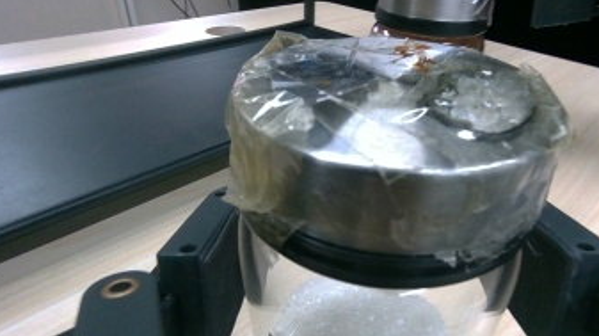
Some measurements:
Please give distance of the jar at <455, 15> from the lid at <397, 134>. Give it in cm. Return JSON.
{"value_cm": 27}
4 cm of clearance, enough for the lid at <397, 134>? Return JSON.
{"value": false}
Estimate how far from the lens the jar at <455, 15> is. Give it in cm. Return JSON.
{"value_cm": 29}
